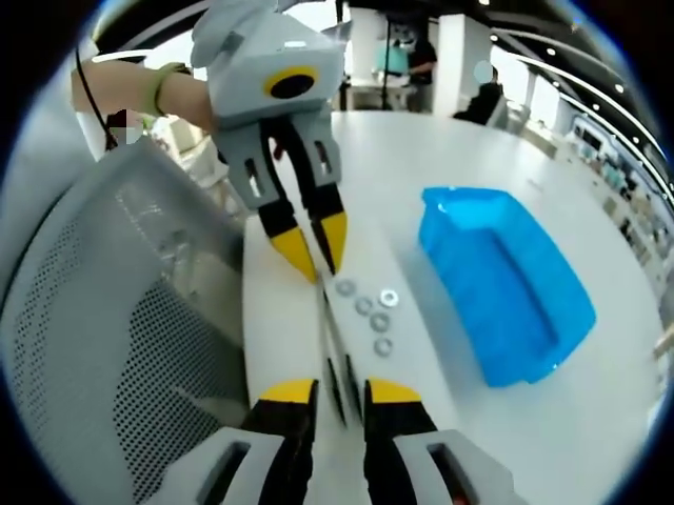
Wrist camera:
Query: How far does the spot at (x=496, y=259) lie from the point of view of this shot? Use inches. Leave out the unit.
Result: 7.6
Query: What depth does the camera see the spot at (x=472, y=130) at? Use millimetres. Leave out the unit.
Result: 547
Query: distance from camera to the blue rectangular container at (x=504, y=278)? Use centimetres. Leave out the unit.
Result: 17.7
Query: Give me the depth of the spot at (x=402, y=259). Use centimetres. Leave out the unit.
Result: 19.6
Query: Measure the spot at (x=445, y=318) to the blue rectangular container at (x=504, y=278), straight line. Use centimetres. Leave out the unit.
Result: 8.7
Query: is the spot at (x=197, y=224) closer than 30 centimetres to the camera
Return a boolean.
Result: true
